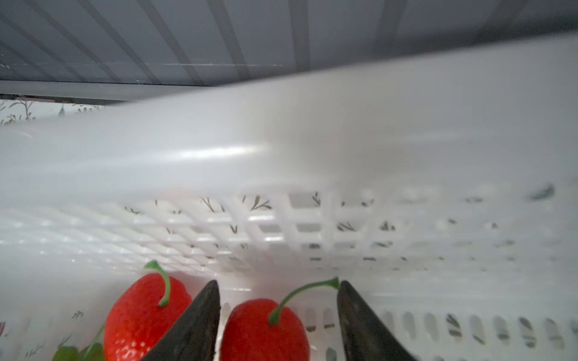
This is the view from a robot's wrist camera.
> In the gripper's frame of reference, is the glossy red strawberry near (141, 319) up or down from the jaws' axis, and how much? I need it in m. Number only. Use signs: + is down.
+0.007
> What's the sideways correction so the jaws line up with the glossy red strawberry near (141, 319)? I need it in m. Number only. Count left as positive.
+0.063
